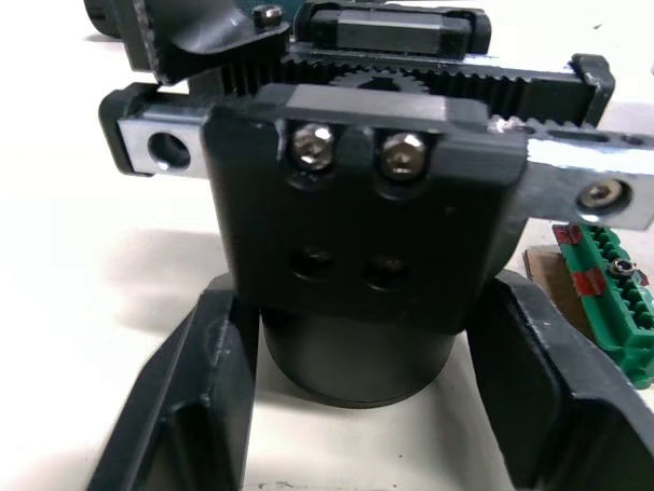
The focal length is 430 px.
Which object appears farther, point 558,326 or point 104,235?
point 104,235

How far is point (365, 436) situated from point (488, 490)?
25 millimetres

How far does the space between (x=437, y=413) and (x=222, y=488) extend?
0.048m

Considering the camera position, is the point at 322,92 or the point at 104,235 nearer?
the point at 322,92

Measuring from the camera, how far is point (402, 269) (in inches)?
2.40

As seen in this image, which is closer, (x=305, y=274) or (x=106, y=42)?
(x=305, y=274)

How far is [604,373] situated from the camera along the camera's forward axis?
5.9cm

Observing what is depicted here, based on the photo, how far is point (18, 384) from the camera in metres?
0.093

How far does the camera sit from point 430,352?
0.078 m

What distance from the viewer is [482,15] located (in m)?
0.076

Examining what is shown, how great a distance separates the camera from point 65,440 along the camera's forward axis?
8.5 cm

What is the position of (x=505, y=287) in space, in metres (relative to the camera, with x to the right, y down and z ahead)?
(0.031, 0.007, 0.075)

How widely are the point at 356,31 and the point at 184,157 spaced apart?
36 mm

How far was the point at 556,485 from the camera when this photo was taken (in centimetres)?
6.3

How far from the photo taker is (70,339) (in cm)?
10.2

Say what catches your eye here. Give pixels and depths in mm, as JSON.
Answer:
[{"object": "green block", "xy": [618, 316], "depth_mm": 94}]

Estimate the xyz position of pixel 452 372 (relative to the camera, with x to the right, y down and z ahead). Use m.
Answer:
(0.029, 0.029, 0.098)

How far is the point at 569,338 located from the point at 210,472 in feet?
0.187
